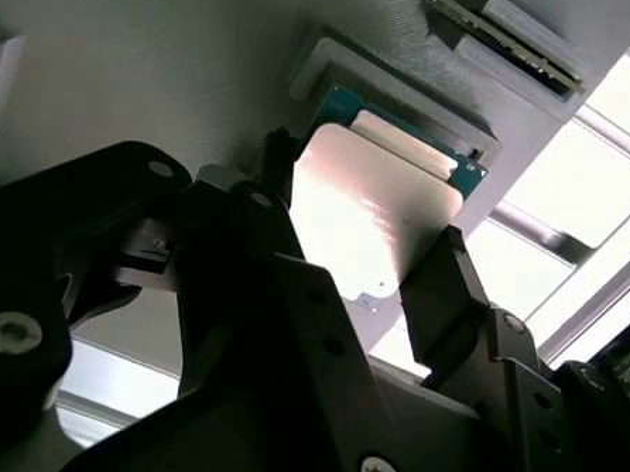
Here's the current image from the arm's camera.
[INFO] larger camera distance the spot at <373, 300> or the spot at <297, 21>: spot at <373, 300>
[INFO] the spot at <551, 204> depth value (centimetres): 18.1
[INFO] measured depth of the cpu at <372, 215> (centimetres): 14.8
